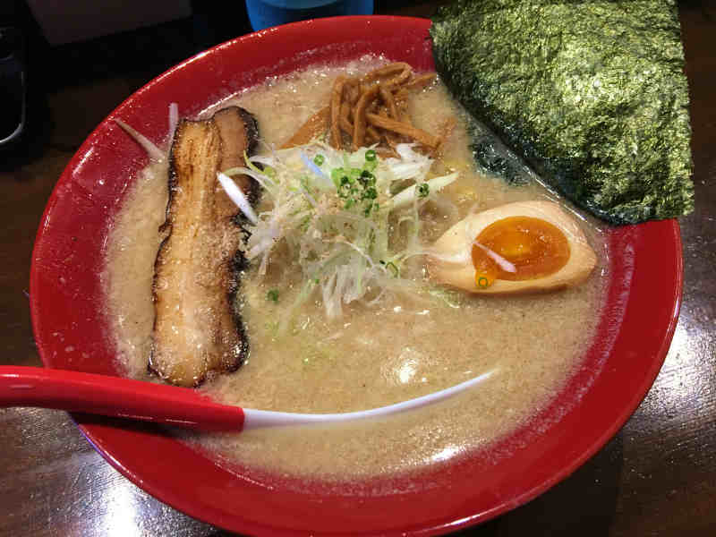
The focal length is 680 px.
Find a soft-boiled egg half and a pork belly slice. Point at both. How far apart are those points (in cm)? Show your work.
Soft-boiled egg half: pixel (512, 251), depth ≈ 24.1 cm
Pork belly slice: pixel (200, 256), depth ≈ 24.8 cm
Offset across the image ≈ 11.1 cm
Depth offset = 24.8 - 24.1 = 0.7 cm
Distance = sqrt(offset across the image^2 + depth offset^2) = sqrt(11.1^2 + 0.7^2) = 11.1 cm
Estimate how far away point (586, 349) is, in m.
0.233
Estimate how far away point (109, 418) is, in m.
0.210
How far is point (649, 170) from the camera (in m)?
0.252
